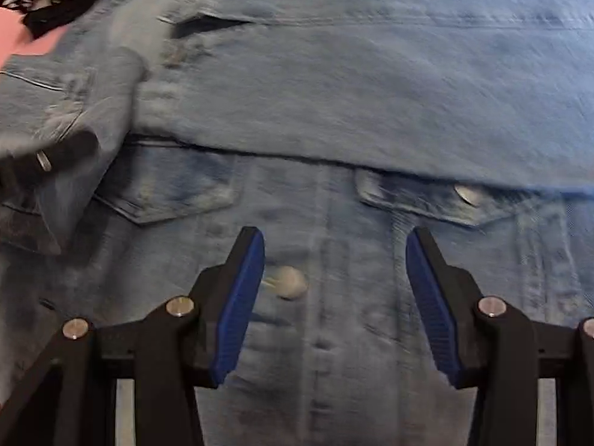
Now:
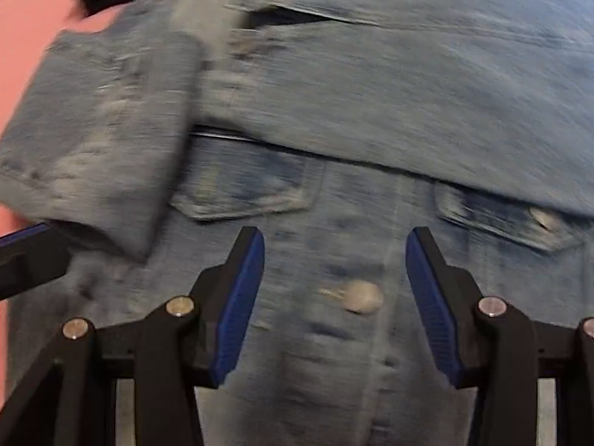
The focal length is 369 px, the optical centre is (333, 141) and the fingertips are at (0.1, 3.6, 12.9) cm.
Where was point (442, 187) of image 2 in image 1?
[362, 173]
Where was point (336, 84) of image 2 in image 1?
[259, 84]
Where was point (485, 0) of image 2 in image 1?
out of view
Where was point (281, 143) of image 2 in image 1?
[209, 145]
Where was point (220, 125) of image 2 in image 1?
[154, 134]
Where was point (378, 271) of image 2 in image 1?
[303, 257]
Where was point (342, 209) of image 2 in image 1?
[266, 201]
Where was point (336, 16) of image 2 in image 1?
[258, 19]
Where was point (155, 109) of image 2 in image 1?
[96, 123]
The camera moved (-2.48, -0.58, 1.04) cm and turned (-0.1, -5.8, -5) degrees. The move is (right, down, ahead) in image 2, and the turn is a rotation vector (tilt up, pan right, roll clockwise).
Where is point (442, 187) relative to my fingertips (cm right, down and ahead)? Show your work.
Same point in image 1: (362, 173)
Lens distortion: too large to triangulate
Depth by eye ≈ 19.7 cm
Right of the camera ≈ 6.0 cm
Down from the camera ≈ 2.6 cm
Offset = (right, down, depth) − fingertips = (6.0, 2.6, 19.7) − (0.1, 3.6, 12.9) = (5.9, -1.0, 6.8) cm
Is that point where the fingertips would close? no
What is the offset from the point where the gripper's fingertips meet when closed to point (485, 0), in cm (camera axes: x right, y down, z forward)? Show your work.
Same point in image 1: out of view, so can't triangulate
Depth by eye ≈ 26.0 cm
Right of the camera ≈ 12.1 cm
Down from the camera ≈ -11.2 cm
Offset = (right, down, depth) − fingertips = (12.1, -11.2, 26.0) − (0.1, 3.6, 12.9) = (12.0, -14.8, 13.1) cm
Is that point where the fingertips would close? no
